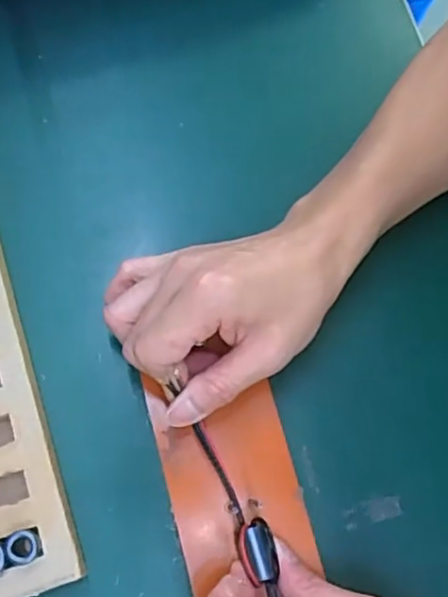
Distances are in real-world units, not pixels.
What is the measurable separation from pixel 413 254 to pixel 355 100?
4.96 inches

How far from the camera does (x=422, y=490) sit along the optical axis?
371mm

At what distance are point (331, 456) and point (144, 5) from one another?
1.058ft

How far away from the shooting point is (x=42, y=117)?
1.394ft

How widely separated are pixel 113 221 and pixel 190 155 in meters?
0.07

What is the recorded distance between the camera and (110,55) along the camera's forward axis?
1.426 feet

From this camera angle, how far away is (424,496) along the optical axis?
1.214ft

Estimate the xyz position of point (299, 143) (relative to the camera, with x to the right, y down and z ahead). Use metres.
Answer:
(0.050, -0.104, 0.451)

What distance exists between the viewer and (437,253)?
40.4cm

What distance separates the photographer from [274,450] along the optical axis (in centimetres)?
36.9

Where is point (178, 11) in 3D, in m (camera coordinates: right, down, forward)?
(-0.033, -0.194, 0.448)

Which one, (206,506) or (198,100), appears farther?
(198,100)

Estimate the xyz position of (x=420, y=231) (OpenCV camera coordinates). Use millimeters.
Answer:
(117, -39, 402)

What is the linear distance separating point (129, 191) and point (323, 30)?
18.1 cm

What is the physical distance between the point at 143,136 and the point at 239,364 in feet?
0.60

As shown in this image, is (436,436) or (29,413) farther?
(436,436)

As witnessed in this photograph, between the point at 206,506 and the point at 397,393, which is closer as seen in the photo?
the point at 206,506

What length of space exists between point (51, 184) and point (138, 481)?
19.7cm

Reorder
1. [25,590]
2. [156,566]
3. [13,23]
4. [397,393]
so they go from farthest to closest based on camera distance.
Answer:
[13,23] → [397,393] → [156,566] → [25,590]

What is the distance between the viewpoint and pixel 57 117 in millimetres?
426

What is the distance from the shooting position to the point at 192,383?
334 mm

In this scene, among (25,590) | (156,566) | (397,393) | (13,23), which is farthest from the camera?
(13,23)

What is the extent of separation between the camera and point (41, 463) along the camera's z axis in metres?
0.34
